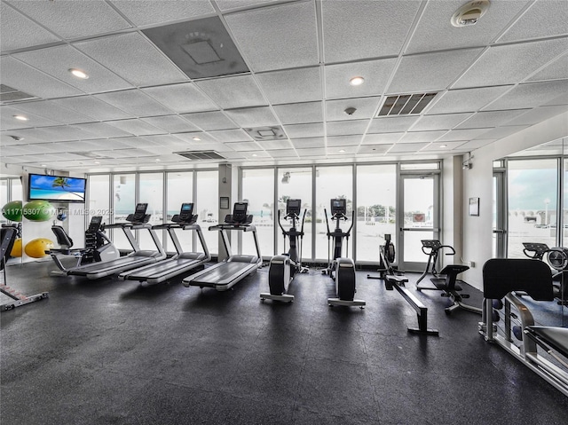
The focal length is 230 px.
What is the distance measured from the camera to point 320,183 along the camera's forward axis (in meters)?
6.89

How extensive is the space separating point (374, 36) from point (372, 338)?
318 centimetres

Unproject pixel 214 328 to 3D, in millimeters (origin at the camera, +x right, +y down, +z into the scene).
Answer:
(-931, 1553, 3104)

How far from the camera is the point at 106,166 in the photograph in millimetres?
7504

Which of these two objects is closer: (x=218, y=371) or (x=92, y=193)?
(x=218, y=371)

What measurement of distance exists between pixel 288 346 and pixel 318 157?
4.54m

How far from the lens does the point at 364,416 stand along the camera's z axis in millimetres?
1789

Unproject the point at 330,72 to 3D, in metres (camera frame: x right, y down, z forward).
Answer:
(0.48, -1.43, 2.37)

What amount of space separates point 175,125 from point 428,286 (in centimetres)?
595

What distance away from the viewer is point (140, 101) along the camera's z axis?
3045 mm

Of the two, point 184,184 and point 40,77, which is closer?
point 40,77

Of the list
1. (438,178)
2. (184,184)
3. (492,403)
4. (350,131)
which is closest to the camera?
(492,403)

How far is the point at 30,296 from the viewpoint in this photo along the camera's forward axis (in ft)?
12.9

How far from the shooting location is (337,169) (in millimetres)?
6812

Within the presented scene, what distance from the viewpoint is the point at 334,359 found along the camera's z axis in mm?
2469

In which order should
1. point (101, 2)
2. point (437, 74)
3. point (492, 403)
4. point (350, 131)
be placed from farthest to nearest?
point (350, 131), point (437, 74), point (492, 403), point (101, 2)

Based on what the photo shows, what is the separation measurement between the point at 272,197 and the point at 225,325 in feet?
14.9

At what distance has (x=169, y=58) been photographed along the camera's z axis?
7.19 feet

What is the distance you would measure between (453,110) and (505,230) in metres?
2.52

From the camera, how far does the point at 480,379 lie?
7.20ft

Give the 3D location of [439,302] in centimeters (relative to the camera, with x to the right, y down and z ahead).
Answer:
(275, 158, 410)

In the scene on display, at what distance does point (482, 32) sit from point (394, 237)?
5.34m

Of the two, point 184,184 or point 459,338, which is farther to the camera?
point 184,184
